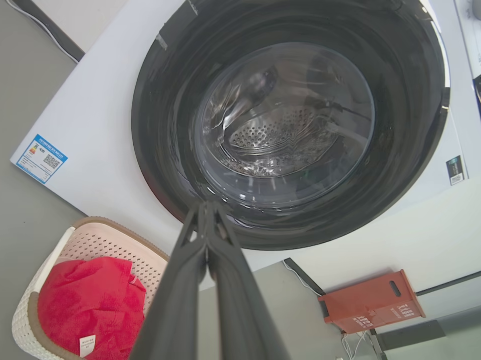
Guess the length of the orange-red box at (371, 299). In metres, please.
0.478 metres.
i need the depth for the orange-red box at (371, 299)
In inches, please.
50.3 inches.
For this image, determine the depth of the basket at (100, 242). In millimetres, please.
469 millimetres.
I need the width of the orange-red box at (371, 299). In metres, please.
0.260 metres.
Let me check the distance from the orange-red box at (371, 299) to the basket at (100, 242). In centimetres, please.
145.7 centimetres.
